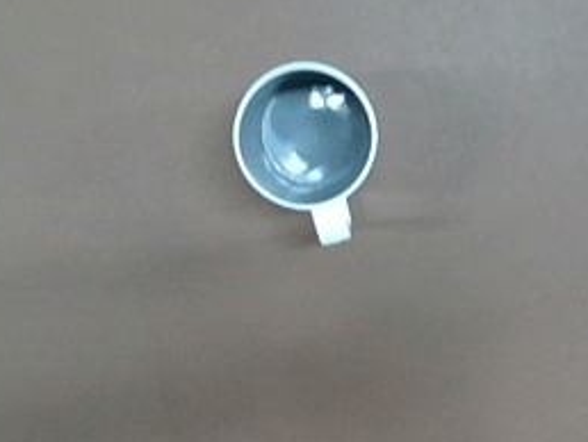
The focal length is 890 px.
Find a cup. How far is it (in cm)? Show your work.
Location: (306, 128)
Opposite edges: (232, 126), (368, 168)
Apparent size = sqrt((368 - 232)**2 + (168 - 126)**2) = 142 px
True size ~ 8.8 cm
Distance from the camera = focal length * true size / apparent size = 890 * 8.8 / 142 = 55.2 cm
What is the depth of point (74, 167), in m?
0.60
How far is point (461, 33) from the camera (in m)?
0.58
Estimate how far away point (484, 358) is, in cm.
62.2
